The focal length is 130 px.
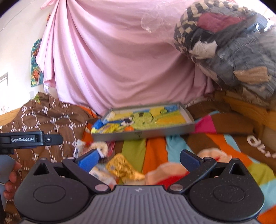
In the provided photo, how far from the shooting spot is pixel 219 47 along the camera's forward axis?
0.303 meters

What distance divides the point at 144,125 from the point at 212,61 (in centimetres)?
35.2

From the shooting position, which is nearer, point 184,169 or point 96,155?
point 96,155

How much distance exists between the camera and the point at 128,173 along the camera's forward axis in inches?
12.92

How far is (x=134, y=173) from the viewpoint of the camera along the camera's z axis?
0.326 m

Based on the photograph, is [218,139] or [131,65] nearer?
[218,139]

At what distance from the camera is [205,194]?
0.046m

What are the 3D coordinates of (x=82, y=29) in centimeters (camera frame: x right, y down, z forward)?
(-32.4, -51.2, 54.1)

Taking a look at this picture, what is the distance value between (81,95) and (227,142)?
2.203 ft

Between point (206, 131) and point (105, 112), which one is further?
point (105, 112)

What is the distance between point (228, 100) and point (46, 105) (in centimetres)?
86.3

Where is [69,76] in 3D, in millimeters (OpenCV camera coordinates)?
(-390, -242, 602)

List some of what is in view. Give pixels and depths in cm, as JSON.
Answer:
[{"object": "gold packet", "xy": [123, 168], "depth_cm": 33.9}]

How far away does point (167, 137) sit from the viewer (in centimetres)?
40.6

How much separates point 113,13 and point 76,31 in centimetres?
24.2

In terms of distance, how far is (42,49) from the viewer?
0.527 m

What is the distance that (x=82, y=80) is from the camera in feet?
1.959

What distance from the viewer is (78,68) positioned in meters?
0.588
